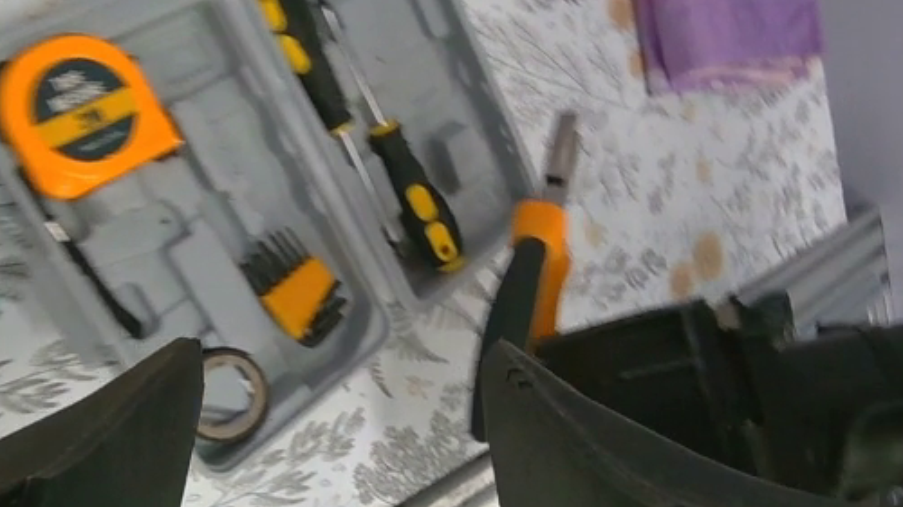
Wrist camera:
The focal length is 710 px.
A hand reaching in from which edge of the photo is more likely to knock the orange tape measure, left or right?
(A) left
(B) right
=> (A)
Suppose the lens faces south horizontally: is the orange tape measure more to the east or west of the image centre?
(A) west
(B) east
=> (B)
